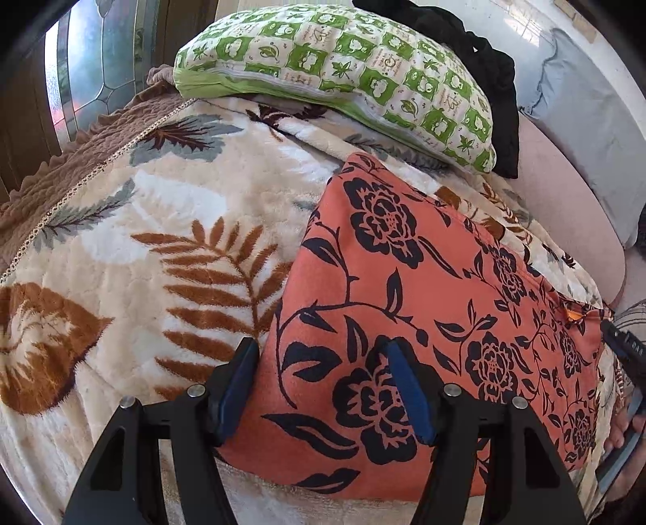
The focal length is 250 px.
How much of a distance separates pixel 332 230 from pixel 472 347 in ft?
0.43

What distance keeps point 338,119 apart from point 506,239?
0.29m

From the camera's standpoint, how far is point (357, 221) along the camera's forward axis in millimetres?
159

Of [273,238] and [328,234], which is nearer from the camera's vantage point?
[328,234]

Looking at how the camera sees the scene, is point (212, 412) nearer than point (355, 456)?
Yes

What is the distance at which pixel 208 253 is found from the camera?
16.0 cm

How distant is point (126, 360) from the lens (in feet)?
0.33

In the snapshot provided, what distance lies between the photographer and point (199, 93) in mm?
244

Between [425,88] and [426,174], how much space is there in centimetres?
11.9

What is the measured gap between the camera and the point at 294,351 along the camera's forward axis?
0.349 feet

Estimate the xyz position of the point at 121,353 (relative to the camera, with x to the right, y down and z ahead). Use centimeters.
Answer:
(-11.5, 4.3, 10.2)

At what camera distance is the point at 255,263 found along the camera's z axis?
16.5 cm

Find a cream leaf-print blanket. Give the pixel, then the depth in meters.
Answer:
(141,225), 0.156 meters

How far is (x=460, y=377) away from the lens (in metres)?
0.14

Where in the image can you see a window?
(81, 68)

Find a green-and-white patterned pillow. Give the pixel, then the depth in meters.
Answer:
(343,68), 0.215 meters

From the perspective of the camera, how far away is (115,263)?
13.4 cm

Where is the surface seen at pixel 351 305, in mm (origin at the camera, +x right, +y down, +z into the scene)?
(16, 15, 129)

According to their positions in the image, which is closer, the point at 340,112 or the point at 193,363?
the point at 193,363

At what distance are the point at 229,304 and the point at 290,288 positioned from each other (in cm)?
4.7
